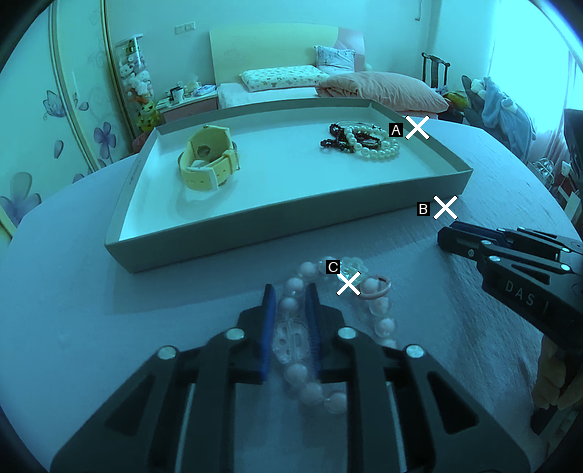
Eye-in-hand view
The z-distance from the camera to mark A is twenty-two centimetres.
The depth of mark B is eighteen centimetres.
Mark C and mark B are fourteen centimetres apart.
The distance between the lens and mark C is thirteen centimetres.
